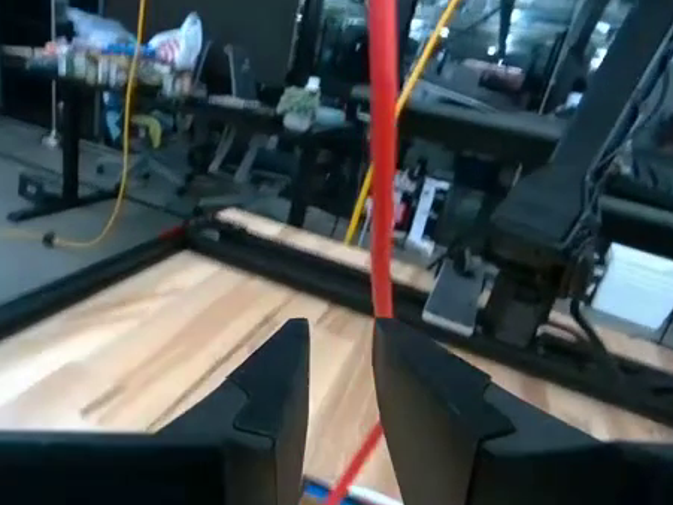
From the viewpoint of this photo, the spot at pixel column 415, row 422 is 3.0 inches away.
The spot at pixel column 15, row 168 sits 115.7 inches from the camera.
When the spot at pixel column 557, row 194 and the spot at pixel column 99, row 162 are compared by distance to the camera, the closer is the spot at pixel column 557, row 194.
The camera's distance to the spot at pixel column 84, row 196 is greater than its distance to the spot at pixel column 611, row 438 by 90.0 inches.
Seen from the camera, the spot at pixel column 299, row 266 lies at a depth of 21.8 inches.
